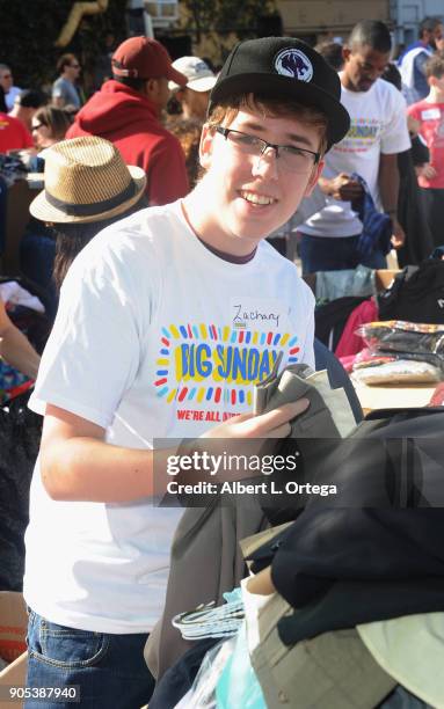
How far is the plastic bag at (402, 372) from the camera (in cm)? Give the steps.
Endpoints: (351, 374), (440, 373)
Real size ≈ 30.1 cm
Size in pixels = √((440 − 351)² + (374 − 373)²) = 89 px
Focal length ≈ 1010 px
Distance from the camera = focal length × real size / size in pixels = 1010 × 30.1 / 89 = 341.6 cm
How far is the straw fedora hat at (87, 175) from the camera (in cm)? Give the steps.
Endpoints: (36, 195), (145, 194)
Real size ≈ 35.8 cm
Size in pixels = √((145 − 36)² + (195 − 194)²) = 109 px
Distance from the camera = focal length × real size / size in pixels = 1010 × 35.8 / 109 = 331.7 cm
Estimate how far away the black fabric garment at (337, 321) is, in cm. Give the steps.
Endpoints: (366, 297), (333, 352)
Real size ≈ 27.2 cm
Size in pixels = √((366 − 333)² + (352 − 297)²) = 64 px
Distance from the camera = focal length × real size / size in pixels = 1010 × 27.2 / 64 = 429.2 cm
